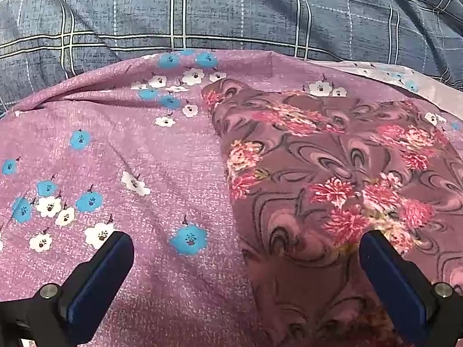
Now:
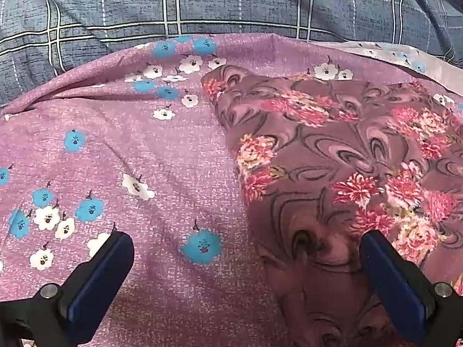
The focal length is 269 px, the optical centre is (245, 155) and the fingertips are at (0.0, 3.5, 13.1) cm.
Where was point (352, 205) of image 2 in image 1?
[328, 204]
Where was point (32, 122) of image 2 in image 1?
[41, 120]
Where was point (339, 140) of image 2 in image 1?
[321, 148]
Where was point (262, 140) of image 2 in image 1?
[250, 145]
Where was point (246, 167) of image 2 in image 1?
[234, 169]
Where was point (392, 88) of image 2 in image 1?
[383, 105]
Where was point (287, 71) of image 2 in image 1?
[283, 87]
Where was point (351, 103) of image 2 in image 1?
[340, 117]
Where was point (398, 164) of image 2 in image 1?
[377, 173]
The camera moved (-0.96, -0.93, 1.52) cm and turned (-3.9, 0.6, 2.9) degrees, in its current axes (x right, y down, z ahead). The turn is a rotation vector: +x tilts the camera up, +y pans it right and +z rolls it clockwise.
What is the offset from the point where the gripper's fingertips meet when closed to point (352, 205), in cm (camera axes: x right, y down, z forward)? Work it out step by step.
In image 1: (328, 204)
Lens distortion: too large to triangulate
Depth by eye ≈ 12.7 cm
Right of the camera ≈ 5.4 cm
Down from the camera ≈ 2.5 cm
Offset = (right, down, depth) - fingertips = (5.4, 2.5, 12.7) - (0.0, 3.5, 13.1) = (5.4, -1.0, -0.4) cm
Would closing now pinch that exact spot? no
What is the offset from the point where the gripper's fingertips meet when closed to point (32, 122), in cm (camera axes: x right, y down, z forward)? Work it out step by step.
In image 1: (41, 120)
Lens distortion: too large to triangulate
Depth by eye ≈ 21.8 cm
Right of the camera ≈ -22.7 cm
Down from the camera ≈ -3.5 cm
Offset = (right, down, depth) - fingertips = (-22.7, -3.5, 21.8) - (0.0, 3.5, 13.1) = (-22.7, -7.0, 8.7) cm
Would closing now pinch that exact spot? no
